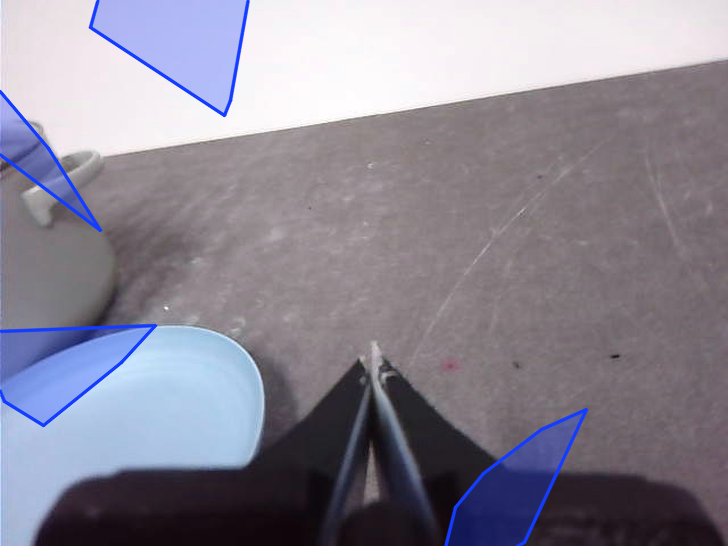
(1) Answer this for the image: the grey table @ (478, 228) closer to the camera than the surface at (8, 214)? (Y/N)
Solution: N
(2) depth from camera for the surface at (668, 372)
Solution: Depth: 26.5 cm.
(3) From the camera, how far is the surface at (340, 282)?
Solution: About 39.3 cm.
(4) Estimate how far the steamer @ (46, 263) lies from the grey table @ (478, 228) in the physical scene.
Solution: ~31.3 cm
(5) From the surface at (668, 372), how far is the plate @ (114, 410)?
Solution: 31.2 cm or so.
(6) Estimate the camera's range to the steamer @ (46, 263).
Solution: Roughly 33.3 cm.
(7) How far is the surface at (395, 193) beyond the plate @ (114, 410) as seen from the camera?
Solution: Looks like 19.9 cm.
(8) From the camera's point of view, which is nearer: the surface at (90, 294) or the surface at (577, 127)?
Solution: The surface at (90, 294) is the nearer one.
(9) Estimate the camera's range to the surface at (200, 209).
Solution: It's 56.4 cm away.
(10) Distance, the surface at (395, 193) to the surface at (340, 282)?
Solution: About 15.2 cm.
